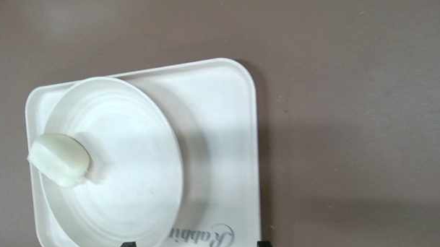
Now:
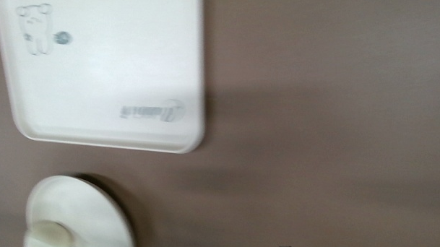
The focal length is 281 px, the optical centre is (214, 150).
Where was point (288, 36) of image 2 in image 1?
[371, 159]
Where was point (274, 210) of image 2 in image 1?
out of view
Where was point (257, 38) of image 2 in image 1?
[330, 160]
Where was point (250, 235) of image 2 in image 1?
out of view
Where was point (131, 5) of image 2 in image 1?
[174, 118]
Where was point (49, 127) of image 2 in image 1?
[74, 243]
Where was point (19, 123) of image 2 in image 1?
[41, 237]
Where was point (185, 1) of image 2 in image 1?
[238, 117]
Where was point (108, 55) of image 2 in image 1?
[146, 171]
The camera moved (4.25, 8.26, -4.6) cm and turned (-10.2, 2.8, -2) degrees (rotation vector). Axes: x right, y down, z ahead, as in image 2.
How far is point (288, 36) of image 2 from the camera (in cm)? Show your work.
Same point in image 1: (371, 159)
Lens distortion: small
Without the rotation = (371, 159) rotated by (10.2, -2.8, 2) degrees = (355, 114)
Parallax in y = 114 - 36 = 78 px
Pixels from centre = 114 - 150 = -36 px
Depth = (focal length * move down - pixels from centre * move ahead) / parallax = (281 * 8.26 - (-36) * (-4.6)) / 78 = (2321.06 - 165.6) / 78 = 2155.46 / 78 = 27.6 cm
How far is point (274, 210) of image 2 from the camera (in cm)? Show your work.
Same point in image 1: out of view, so can't triangulate
Depth: about 32.0 cm
